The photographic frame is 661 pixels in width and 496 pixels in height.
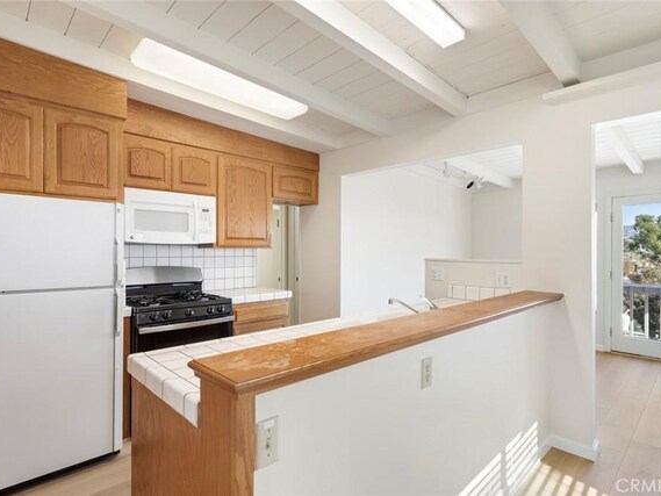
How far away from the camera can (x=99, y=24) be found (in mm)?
1871

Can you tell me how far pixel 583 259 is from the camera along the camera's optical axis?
221cm

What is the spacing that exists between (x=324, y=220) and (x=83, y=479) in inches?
110

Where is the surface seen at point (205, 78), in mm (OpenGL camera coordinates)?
(-860, 1159, -2488)

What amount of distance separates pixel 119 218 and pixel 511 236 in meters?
5.67

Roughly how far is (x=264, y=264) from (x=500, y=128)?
307 centimetres

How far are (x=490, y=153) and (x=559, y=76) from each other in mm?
2321

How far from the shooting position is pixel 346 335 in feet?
3.98

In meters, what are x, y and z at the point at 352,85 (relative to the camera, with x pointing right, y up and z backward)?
(0.15, 1.12, -2.52)

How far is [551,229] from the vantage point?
7.66 feet

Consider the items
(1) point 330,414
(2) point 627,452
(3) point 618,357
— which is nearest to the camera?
(1) point 330,414

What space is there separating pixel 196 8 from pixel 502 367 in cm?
229

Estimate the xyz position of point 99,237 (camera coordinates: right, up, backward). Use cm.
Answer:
(-133, 6, -208)

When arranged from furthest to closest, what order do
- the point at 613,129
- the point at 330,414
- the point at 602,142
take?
the point at 602,142, the point at 613,129, the point at 330,414

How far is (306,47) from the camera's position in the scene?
2048 millimetres

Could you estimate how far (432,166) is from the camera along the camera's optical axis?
17.1 ft

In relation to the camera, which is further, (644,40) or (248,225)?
(248,225)

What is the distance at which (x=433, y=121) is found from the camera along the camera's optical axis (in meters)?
2.91

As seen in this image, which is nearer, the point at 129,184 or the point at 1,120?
the point at 1,120

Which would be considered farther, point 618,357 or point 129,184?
point 618,357

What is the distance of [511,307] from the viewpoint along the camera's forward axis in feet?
5.87

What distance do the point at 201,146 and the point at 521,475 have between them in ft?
10.1

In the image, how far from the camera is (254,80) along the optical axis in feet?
7.22
